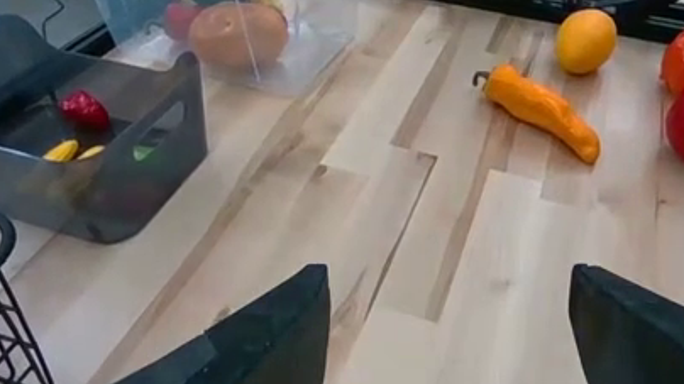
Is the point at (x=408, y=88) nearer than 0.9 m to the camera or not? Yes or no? Yes.
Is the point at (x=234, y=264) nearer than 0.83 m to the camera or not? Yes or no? Yes.
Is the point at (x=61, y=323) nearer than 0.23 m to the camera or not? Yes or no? No.
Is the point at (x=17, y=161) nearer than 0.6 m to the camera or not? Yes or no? Yes.
